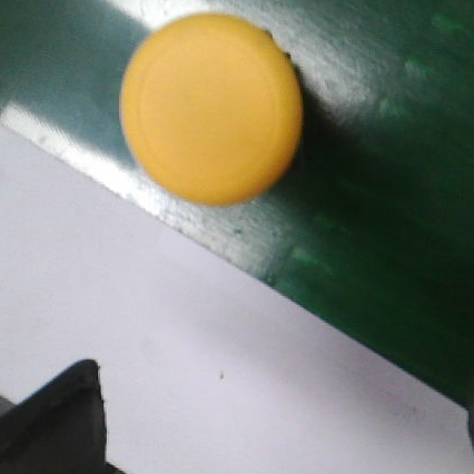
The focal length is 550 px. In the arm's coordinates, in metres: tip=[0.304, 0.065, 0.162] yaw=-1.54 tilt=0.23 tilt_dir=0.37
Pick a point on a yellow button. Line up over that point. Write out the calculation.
Yellow button: at (213, 105)
Where the gripper would land: (313, 304)
Gap right in the picture ≈ -0.018 m
Gap up in the picture ≈ 0.063 m
Picture right, in the arm's axes = (cos(yaw), sin(yaw)) = (cos(-1.54), sin(-1.54)) = (0.031, -1.000)
Picture up, in the arm's axes = (-sin(yaw), cos(yaw)) = (1.000, 0.031)
Move = gap right × picture right + gap up × picture up = -0.018 × (0.031, -1.000) + 0.063 × (1.000, 0.031) = (0.062, 0.020) m
New position = tip + move = (0.304, 0.065) + (0.062, 0.020) = (0.366, 0.085) m
Length of the move = √(0.062² + 0.020²) = 0.065 m
Lined up before the move (within 0.02 m)? 0.065 ≥ 0.02, so no
